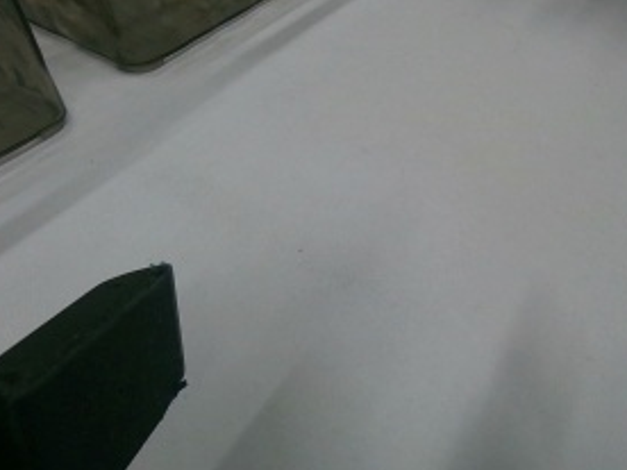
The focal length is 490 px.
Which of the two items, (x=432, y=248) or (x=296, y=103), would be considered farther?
(x=296, y=103)

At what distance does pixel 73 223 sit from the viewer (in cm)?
15.9

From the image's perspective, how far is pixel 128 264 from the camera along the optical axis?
0.149 m

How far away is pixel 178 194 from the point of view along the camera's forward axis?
16.7cm

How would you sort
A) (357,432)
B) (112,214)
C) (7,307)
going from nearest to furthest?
(357,432) → (7,307) → (112,214)

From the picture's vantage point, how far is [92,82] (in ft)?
0.668

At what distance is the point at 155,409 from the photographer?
0.079 m

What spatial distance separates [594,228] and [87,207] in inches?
6.56

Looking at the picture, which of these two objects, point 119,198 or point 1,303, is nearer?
point 1,303

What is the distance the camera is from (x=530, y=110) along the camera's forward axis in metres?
0.202

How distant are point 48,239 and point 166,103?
70 millimetres

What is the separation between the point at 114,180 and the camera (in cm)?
17.0

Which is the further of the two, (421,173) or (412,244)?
(421,173)

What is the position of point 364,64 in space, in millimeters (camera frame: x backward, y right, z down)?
(-219, 23, -75)

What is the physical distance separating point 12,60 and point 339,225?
110 mm

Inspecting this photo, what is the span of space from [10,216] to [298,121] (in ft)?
0.323

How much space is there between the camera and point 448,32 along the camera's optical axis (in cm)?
23.9

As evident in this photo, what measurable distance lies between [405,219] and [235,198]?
5.6 centimetres

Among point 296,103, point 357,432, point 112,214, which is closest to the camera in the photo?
point 357,432

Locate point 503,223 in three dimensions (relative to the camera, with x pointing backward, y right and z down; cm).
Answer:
(-16.1, 6.5, -0.4)

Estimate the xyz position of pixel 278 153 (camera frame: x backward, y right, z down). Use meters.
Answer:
(-0.180, -0.012, -0.029)

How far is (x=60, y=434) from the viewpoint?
6.0cm

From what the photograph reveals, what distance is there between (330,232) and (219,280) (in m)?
0.037
